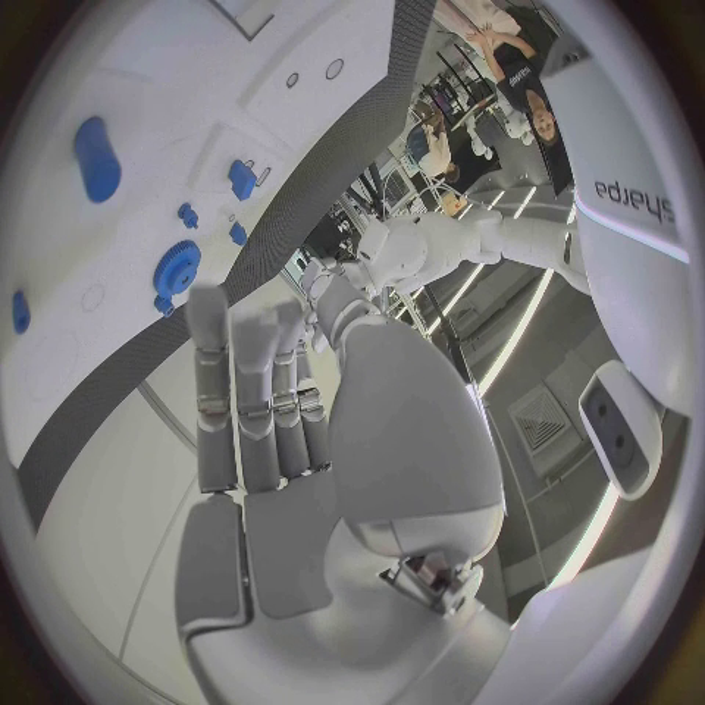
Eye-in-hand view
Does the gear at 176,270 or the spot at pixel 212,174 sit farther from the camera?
The gear at 176,270

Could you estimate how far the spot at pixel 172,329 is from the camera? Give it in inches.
10.2 inches

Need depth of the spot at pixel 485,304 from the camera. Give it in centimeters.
302.8 centimeters

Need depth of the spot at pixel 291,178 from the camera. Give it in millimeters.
262 millimeters

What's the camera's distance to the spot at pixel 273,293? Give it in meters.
1.287 meters

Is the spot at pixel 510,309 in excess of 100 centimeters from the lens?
Yes

